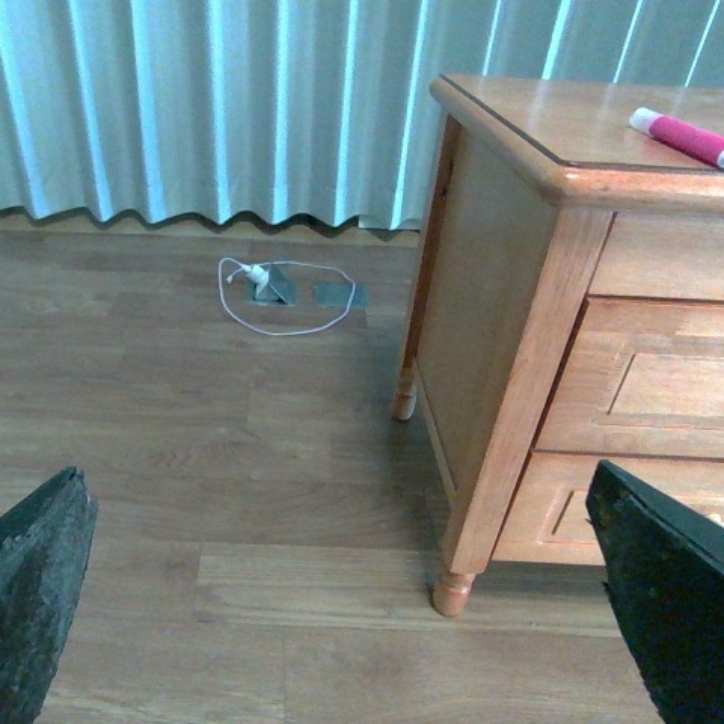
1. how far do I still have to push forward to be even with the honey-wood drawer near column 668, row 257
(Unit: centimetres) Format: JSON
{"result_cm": 32.5}
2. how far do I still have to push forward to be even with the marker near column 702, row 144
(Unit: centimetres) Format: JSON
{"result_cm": 34.2}
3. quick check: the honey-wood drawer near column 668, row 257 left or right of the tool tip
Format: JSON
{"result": "right"}
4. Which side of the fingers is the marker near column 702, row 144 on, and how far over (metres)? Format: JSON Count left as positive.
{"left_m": -0.277}
